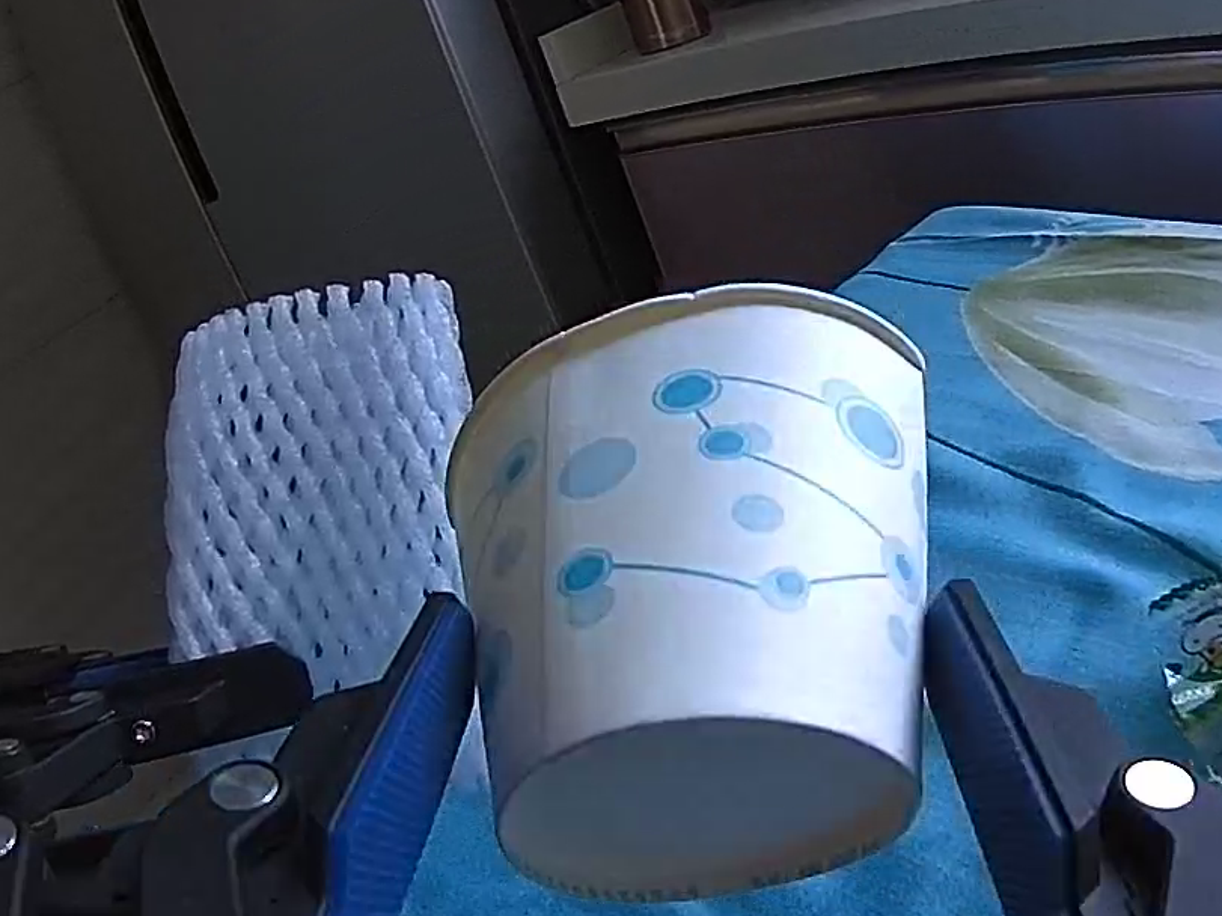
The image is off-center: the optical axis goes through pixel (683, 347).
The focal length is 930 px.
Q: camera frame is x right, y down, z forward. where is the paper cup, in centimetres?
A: [0.0, 2.0, 10.3]
